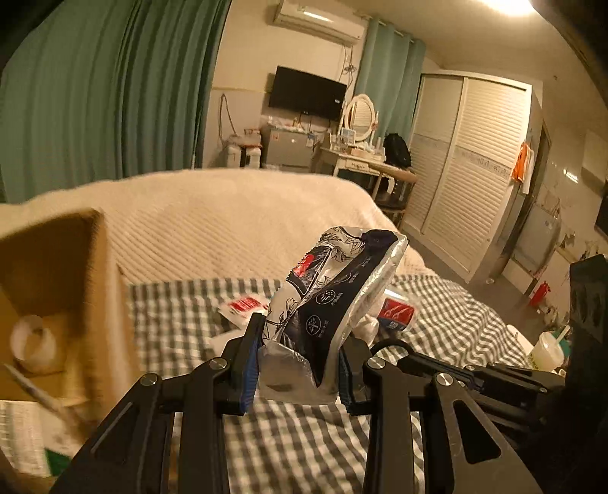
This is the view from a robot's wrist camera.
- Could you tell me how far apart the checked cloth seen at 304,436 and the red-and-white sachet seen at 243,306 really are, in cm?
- 17.6 centimeters
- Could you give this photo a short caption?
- Robot gripper holding a shiny packet
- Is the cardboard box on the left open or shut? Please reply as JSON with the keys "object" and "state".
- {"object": "cardboard box", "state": "open"}
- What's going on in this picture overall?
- A black gripper is holding up a shiny silver and dark packet in what looks like a bedroom. Below it is a black-and-white checked cloth with a few small items on it, with an open cardboard box to the left. Behind are a bed with a pale cover, green curtains, a wall-mounted screen and a white louvered wardrobe.
